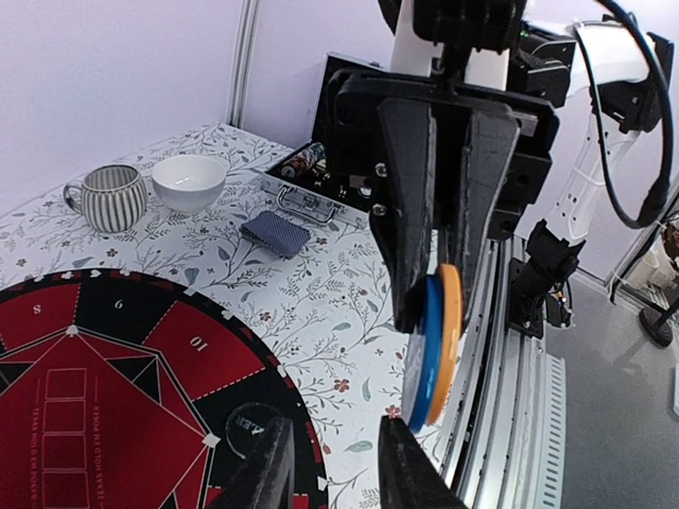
The ribbed grey cup at 110,197 has a depth from the camera of 416 mm.
Relative to the camera, the chips at 437,346 sits at a depth of 83 mm.
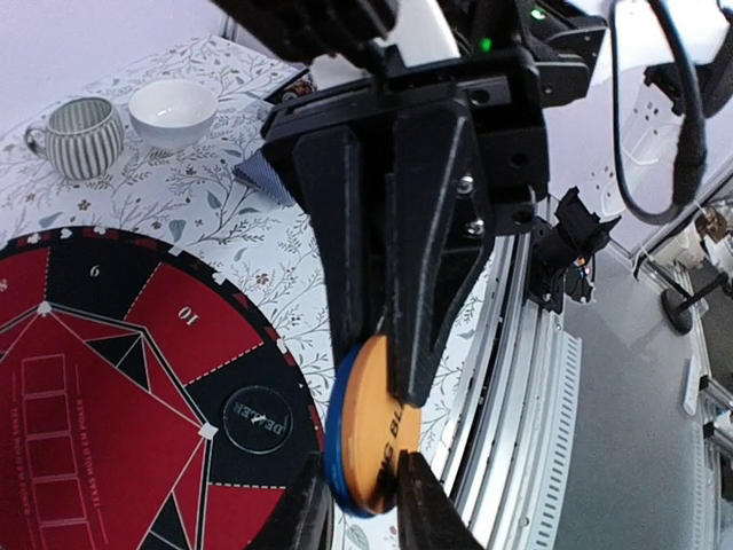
The round black DEALER marker at 258,418 has a depth from the camera of 313 mm.
Relative to the camera, point 110,399 sits at a depth of 275 mm.
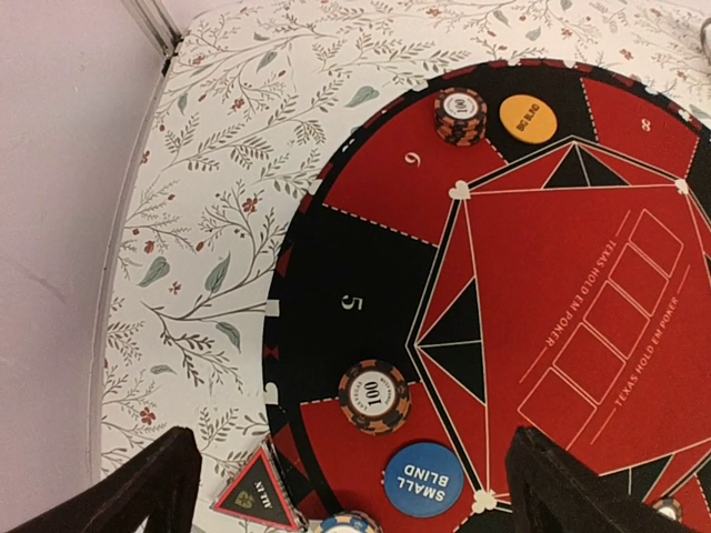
Point 584,162 has a depth from the camera of 251 mm.
Relative to the camera, point 651,222 sits at a depth of 227 mm.
